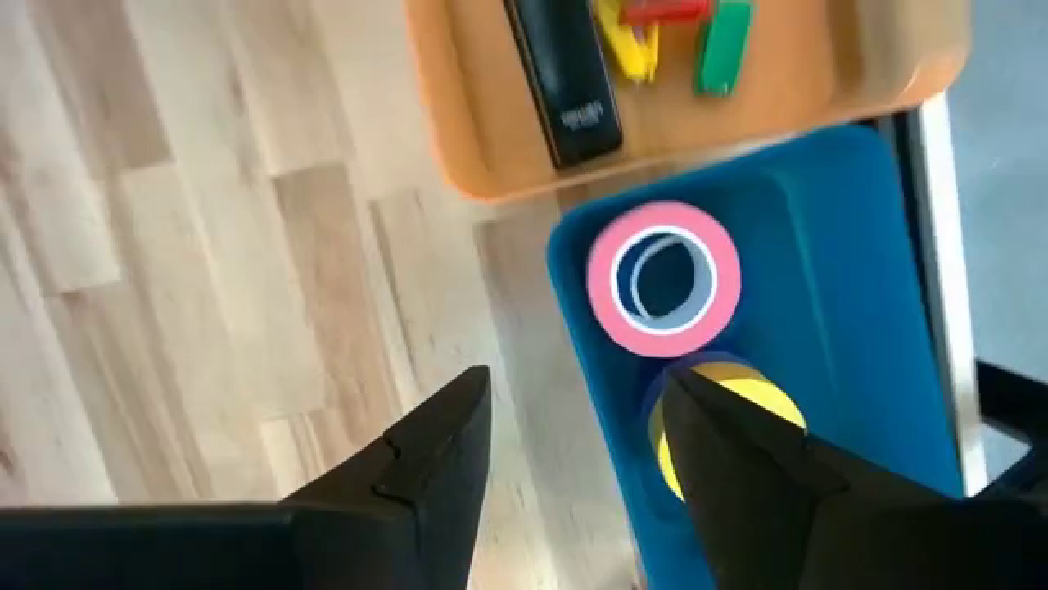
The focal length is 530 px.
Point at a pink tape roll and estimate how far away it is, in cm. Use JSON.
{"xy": [667, 336], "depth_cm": 21.2}
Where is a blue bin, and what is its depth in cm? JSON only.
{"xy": [827, 328], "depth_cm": 25.8}
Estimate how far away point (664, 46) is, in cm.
24.2
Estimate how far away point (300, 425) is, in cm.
27.7
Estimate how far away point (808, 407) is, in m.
0.264
